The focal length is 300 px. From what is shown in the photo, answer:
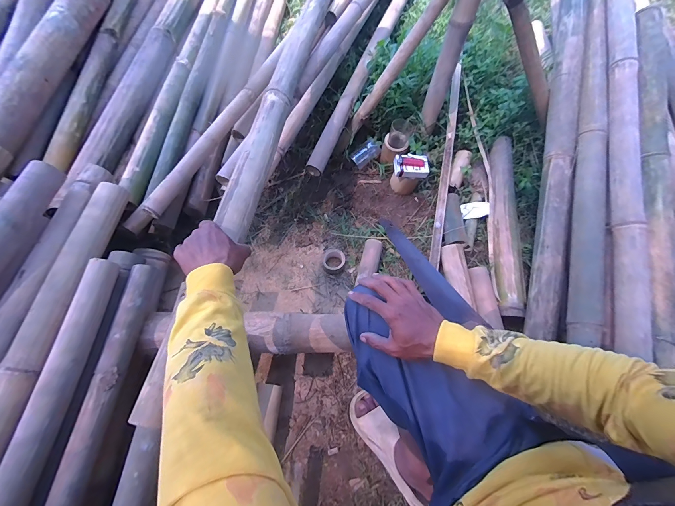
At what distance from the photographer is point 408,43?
2.513ft

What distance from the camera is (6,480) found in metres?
0.449

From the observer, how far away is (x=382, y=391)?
51.2 centimetres

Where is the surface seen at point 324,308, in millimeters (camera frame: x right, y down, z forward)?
(-36, 151, 814)

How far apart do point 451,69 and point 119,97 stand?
3.013 feet

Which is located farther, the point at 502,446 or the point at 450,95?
the point at 450,95

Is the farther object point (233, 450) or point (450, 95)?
point (450, 95)

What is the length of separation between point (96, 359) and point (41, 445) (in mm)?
136

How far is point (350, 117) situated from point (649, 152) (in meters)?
0.751

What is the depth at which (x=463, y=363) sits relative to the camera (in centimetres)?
41.0

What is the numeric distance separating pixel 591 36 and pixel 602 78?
0.541ft

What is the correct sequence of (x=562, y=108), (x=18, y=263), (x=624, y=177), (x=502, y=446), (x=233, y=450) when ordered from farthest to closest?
(x=562, y=108)
(x=624, y=177)
(x=18, y=263)
(x=502, y=446)
(x=233, y=450)

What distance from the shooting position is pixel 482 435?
421 mm

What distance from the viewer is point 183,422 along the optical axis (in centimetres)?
24.9

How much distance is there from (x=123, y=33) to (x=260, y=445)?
3.931ft

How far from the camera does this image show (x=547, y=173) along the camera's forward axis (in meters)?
0.793

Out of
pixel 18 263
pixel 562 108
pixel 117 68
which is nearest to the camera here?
pixel 18 263

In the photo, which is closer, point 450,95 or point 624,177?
point 624,177

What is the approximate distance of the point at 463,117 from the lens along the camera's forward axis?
100.4 cm

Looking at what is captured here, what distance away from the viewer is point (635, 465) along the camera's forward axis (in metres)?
0.252

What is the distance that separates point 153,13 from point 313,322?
3.751 feet

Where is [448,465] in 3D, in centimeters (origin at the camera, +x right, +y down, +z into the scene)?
(16.2, 31.0, 43.4)

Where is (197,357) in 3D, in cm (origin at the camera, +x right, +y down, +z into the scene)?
(-14.0, 10.5, 29.6)
